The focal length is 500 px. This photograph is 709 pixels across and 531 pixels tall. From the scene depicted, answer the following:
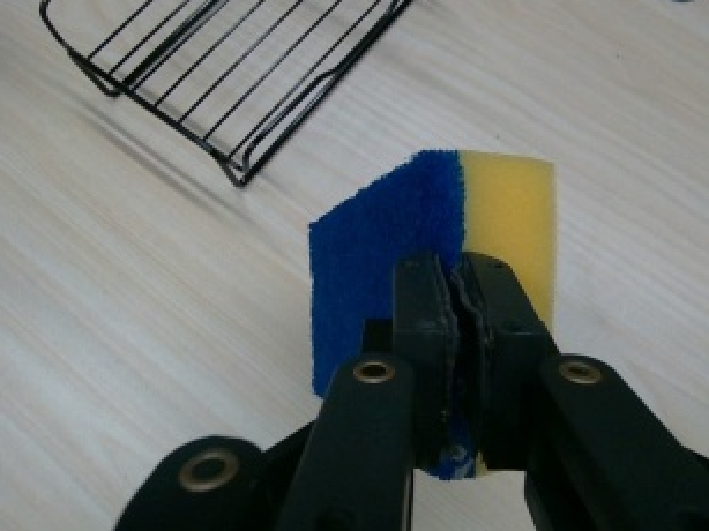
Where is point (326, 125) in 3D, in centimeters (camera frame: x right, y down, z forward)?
(-1.6, -8.5, 30.8)

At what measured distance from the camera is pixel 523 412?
0.245ft

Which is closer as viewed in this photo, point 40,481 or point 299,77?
point 40,481

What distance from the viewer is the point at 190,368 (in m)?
0.271

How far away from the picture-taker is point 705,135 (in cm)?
28.7

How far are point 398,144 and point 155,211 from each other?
146 mm

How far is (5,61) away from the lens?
34.0cm

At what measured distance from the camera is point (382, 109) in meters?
0.308

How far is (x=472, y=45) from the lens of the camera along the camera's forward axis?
318mm

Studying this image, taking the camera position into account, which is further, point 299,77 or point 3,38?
point 3,38

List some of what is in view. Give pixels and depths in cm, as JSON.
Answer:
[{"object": "blue-and-yellow sponge", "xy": [393, 229], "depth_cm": 14.0}]

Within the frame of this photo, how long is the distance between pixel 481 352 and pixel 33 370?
0.277m

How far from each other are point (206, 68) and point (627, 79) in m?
0.267

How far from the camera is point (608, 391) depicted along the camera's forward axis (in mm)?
64

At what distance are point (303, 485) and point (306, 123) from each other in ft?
0.919

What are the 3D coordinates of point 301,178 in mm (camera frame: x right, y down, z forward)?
(-30, -51, 298)

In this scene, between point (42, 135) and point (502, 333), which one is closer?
point (502, 333)

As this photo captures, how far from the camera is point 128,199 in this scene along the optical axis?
303 mm
